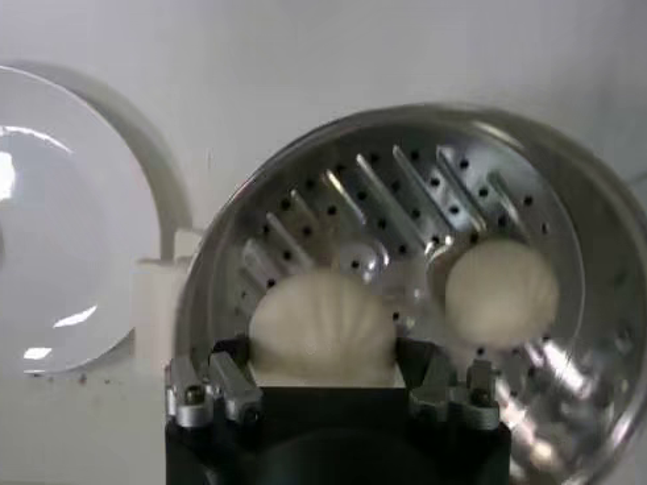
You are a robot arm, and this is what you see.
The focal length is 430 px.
The surface at (194, 24) is how far from the camera? Report lengths in centimeters. A rough figure will do. Return JSON. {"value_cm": 40}
Does the gap between the lens and the surface at (340, 145) exceed 50 centimeters? Return JSON. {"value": false}
Compute the depth of the plate located at (49, 303) in camera coordinates. Report lengths in centimeters. A rough figure will do. Return JSON. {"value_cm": 46}
The surface at (530, 90) is how far from the camera? Report lengths in centimeters. A rough figure will do. Return JSON. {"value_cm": 44}
Find the depth of the surface at (498, 294). Report lengths in centimeters. A rough figure will do. Return JSON. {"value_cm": 29}
Depth order question: does the surface at (460, 25) come after the surface at (534, 171) going away from the camera? Return JSON. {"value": true}
How far into the scene is the surface at (584, 214), counting from the camera? Report lengths in centimeters. A rough figure will do. Return JSON. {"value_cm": 30}
